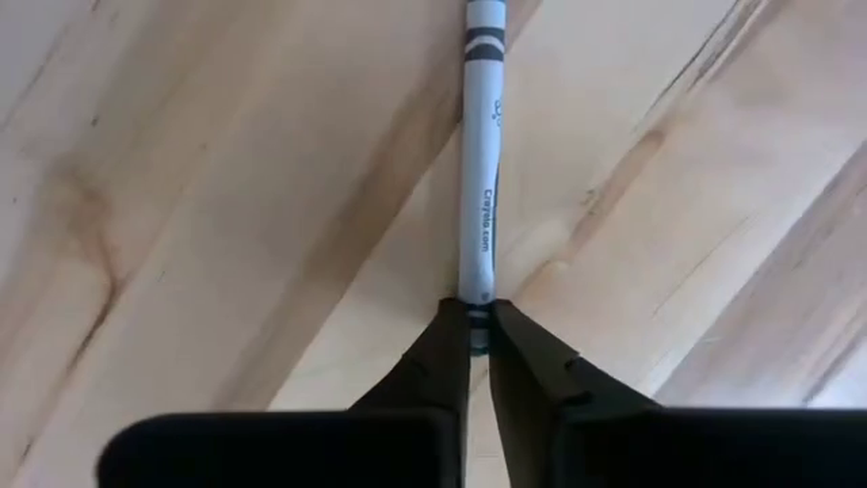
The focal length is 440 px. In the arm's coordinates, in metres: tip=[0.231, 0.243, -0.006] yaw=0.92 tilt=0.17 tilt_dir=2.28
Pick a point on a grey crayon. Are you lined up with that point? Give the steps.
Grey crayon: at (482, 176)
Spot straight below the gripper: (483, 312)
Gap right in the image ≈ -0.002 m
Gap up in the image ≈ 0.034 m
Image right, in the arm's axes = (cos(yaw), sin(yaw)) = (cos(0.92), sin(0.92)) = (0.606, 0.796)
Image up, in the arm's axes = (-sin(yaw), cos(yaw)) = (-0.796, 0.606)
Move = gap right · image right + gap up · image up = -0.002 · (0.606, 0.796) + 0.034 · (-0.796, 0.606) = (-0.028, 0.019) m
Goal = tip + move = (0.231, 0.243) + (-0.028, 0.019) = (0.203, 0.262) m
Length of the move = √((-0.028)² + 0.019²) = 0.034 m
Lined up (within 0.02 m)? 0.034 ≥ 0.02, so no
